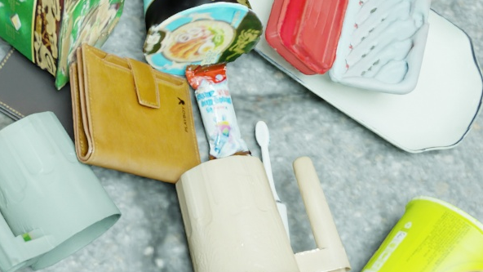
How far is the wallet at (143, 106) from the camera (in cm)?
64.9
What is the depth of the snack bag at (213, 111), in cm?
69.2
